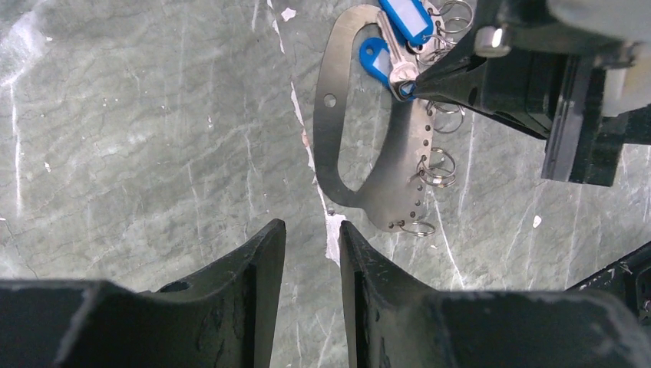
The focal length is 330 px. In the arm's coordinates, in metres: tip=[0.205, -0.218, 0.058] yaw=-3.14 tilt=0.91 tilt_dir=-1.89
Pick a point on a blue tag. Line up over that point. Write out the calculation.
Blue tag: pixel (408, 14)
Spot straight below the gripper: (284, 213)
Gap right in the image ≈ 0.073 m
Gap up in the image ≈ 0.122 m
Image right, in the arm's axes = (cos(yaw), sin(yaw)) = (cos(-3.14), sin(-3.14)) = (-1.000, -0.002)
Image up, in the arm's axes = (-sin(yaw), cos(yaw)) = (0.002, -1.000)
Move = gap right × image right + gap up × image up = 0.073 × (-1.000, -0.002) + 0.122 × (0.002, -1.000) = (-0.073, -0.122) m
Target = tip + move = (0.205, -0.218) + (-0.073, -0.122) = (0.132, -0.340) m
Length of the move = √((-0.073)² + (-0.122)²) = 0.142 m
Lined up before the move (within 0.02 m)? 0.142 ≥ 0.02, so no
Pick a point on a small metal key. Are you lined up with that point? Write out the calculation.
Small metal key: pixel (403, 74)
Spot straight below the gripper: (284, 213)
Gap right in the image ≈ 0.071 m
Gap up in the image ≈ 0.085 m
Image right, in the arm's axes = (cos(yaw), sin(yaw)) = (cos(-3.14), sin(-3.14)) = (-1.000, -0.002)
Image up, in the arm's axes = (-sin(yaw), cos(yaw)) = (0.002, -1.000)
Move = gap right × image right + gap up × image up = 0.071 × (-1.000, -0.002) + 0.085 × (0.002, -1.000) = (-0.071, -0.085) m
Target = tip + move = (0.205, -0.218) + (-0.071, -0.085) = (0.134, -0.303) m
Length of the move = √((-0.071)² + (-0.085)²) = 0.111 m
Lined up (within 0.02 m)? 0.111 ≥ 0.02, so no
